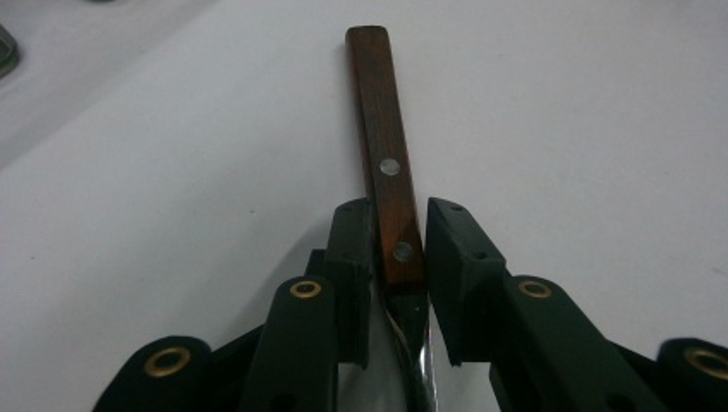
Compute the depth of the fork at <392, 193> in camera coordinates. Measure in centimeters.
The camera is 9.4 cm from the fork at <392, 193>.
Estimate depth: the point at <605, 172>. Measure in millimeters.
Roughly 132 mm from the viewpoint.
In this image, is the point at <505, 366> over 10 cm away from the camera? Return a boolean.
false
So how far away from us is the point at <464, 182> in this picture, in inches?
5.0 in or so.
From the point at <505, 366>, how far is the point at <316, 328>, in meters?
roughly 0.035 m
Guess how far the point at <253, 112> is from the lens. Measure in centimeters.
13.0 cm or so.
